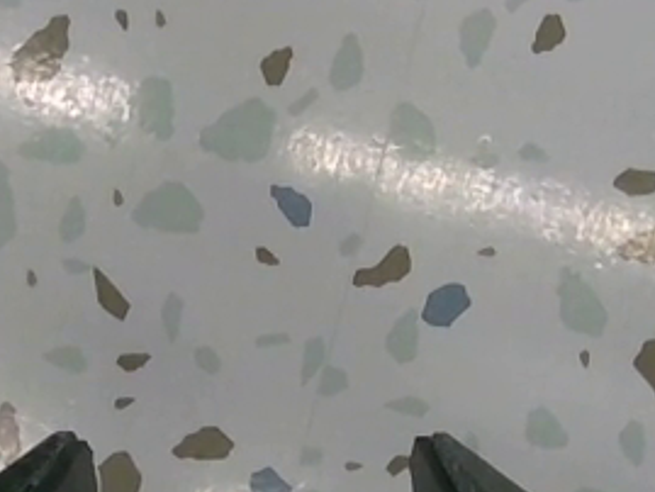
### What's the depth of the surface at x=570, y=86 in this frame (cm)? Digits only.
30.1

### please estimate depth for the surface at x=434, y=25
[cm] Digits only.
30.1

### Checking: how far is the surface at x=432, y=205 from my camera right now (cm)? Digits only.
30.2

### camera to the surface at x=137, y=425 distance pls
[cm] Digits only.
30.5

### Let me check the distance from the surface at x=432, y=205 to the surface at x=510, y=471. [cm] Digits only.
8.8

